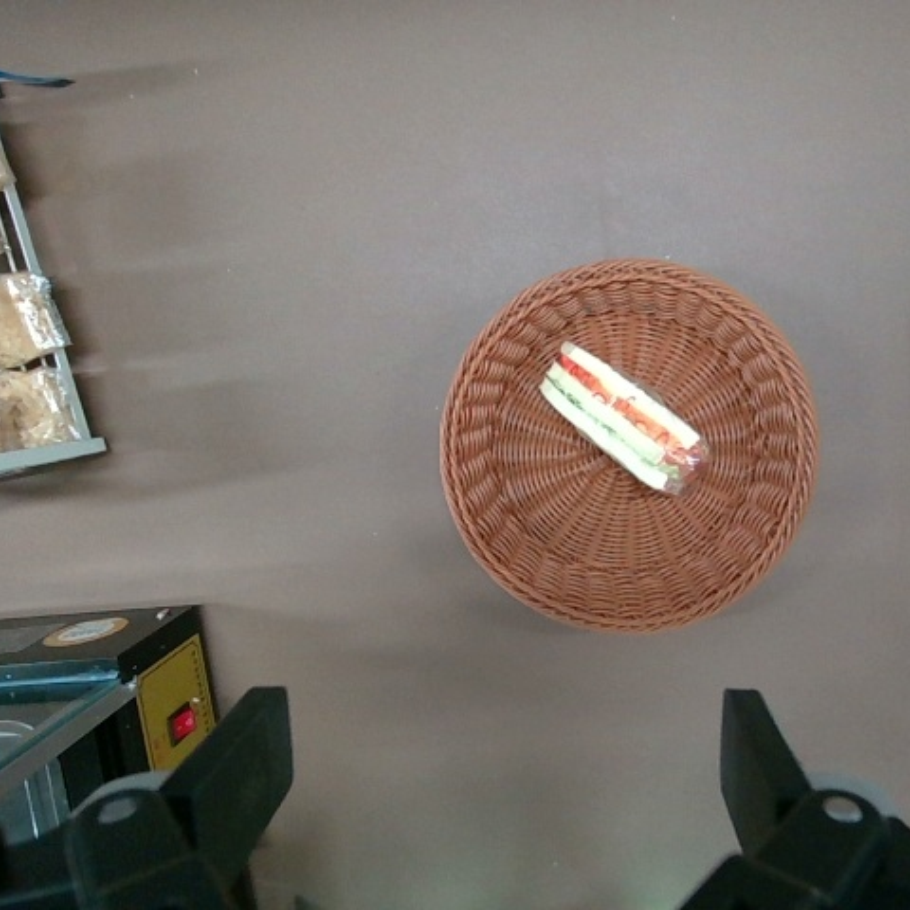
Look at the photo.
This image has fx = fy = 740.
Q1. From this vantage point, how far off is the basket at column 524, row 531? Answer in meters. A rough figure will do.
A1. 0.63m

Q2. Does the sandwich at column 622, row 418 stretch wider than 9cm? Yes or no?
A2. no

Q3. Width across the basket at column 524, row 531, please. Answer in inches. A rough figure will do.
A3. 11in

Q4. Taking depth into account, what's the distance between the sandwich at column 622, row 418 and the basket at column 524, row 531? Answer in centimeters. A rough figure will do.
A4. 16cm

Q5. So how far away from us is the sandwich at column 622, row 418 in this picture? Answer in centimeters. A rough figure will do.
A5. 52cm

